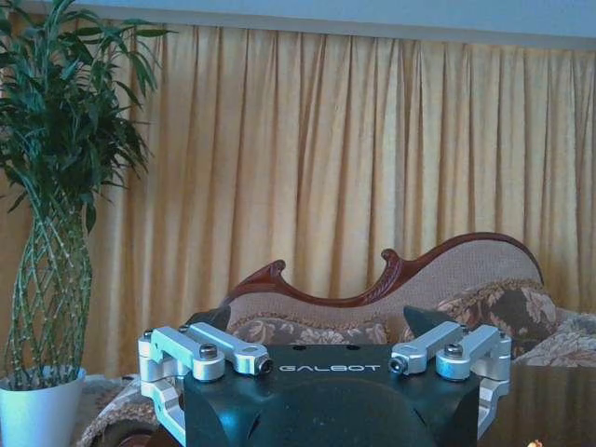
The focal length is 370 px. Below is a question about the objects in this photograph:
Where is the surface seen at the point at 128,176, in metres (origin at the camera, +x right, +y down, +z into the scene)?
(-1.094, -0.329, 2.336)

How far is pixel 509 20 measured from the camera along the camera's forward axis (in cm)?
205.6

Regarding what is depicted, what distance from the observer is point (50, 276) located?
5.314 ft

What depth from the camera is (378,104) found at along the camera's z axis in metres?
2.41

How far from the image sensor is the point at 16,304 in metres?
1.55

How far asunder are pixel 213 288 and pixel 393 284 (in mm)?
1150

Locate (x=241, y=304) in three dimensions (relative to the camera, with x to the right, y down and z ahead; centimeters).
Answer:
(-27.8, 37.1, 176.9)

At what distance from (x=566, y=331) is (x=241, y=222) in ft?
5.83

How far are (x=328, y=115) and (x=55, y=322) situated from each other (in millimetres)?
1912

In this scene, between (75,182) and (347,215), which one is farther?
(347,215)

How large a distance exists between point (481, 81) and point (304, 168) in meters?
1.35

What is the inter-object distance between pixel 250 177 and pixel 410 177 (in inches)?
41.69

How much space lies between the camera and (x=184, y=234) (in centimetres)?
236.0

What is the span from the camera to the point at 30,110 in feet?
5.00

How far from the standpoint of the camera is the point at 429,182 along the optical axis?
2.44 m

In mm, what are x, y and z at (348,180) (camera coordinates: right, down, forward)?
(323, -313, 2410)

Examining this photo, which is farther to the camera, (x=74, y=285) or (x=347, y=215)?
(x=347, y=215)

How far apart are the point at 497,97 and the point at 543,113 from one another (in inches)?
13.26

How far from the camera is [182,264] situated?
236.7 centimetres

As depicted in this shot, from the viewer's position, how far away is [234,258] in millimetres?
2375
